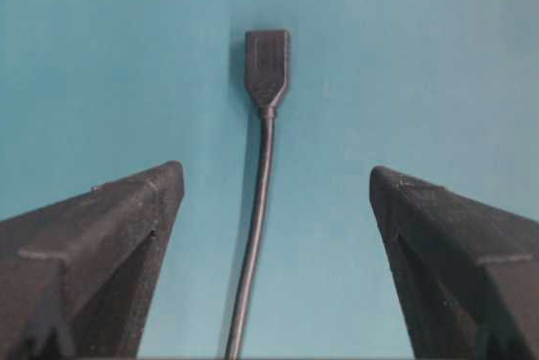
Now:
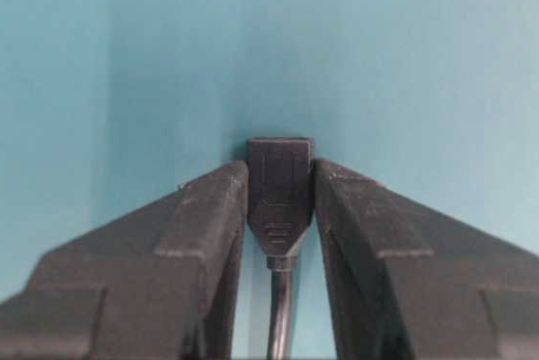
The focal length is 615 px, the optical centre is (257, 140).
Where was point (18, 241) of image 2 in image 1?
[82, 97]
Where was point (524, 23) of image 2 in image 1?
out of view
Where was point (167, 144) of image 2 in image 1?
[188, 31]
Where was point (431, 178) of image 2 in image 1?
[364, 58]
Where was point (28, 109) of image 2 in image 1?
[96, 6]
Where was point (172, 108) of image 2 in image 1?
[193, 8]
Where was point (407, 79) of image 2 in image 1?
out of view
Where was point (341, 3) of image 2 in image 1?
out of view
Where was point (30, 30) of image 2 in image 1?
out of view
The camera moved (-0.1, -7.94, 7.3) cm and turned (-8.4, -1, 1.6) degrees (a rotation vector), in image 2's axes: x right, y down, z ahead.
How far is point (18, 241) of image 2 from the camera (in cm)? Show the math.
Match in image 1: (82, 97)
Lens distortion: small
Corrected for the turn = (82, 97) rotated by (8.4, 1, -1.6) degrees = (88, 10)
Disparity in y = 10 - 241 = -231 px
Pixels from centre = 10 - 140 = -130 px
Depth = (focal length * move down - pixels from centre * move ahead) / disparity = (615 * (-7.94) - (-130) * 7.3) / (-231) = (-4883.1 - (-949)) / (-231) = -3934.1 / (-231) = 17.0 cm
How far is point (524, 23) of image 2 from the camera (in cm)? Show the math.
Match in image 1: out of view, so can't triangulate
Depth ≈ 15.8 cm
